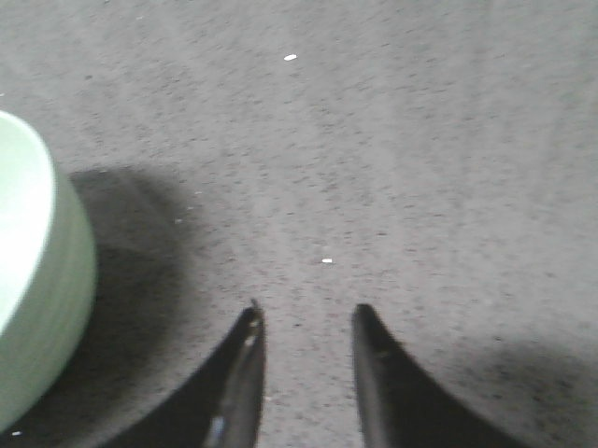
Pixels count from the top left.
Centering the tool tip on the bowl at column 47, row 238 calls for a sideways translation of 10.7 centimeters to the left.
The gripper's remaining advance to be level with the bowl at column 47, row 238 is 8.1 centimeters.
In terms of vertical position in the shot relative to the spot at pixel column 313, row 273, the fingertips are further down.
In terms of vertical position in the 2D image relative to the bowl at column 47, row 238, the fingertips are further down.
